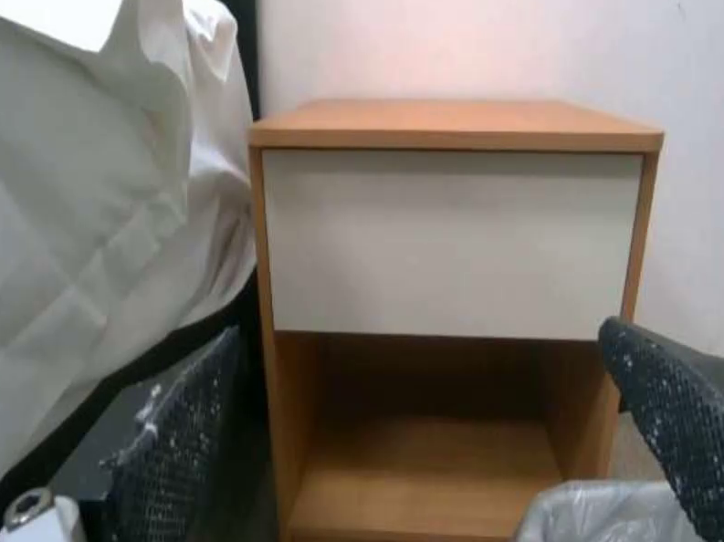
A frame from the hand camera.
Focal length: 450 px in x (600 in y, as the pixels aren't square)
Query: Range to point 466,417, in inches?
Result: 28.7
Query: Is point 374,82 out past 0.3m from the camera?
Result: yes
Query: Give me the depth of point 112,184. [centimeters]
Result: 25.6
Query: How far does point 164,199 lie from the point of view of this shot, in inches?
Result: 11.8
